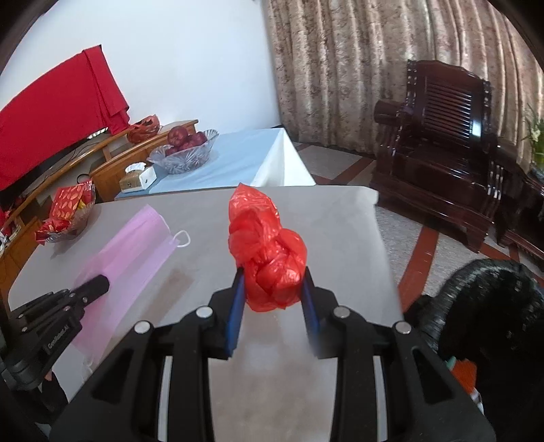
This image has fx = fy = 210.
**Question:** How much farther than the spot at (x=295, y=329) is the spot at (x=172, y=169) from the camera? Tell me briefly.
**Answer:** Roughly 40.2 centimetres farther from the camera.

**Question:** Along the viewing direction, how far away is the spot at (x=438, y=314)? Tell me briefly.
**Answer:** Maybe 15.8 centimetres.

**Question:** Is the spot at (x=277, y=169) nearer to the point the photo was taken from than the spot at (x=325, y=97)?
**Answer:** Yes

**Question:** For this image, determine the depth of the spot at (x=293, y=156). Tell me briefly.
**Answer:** About 95.8 centimetres.

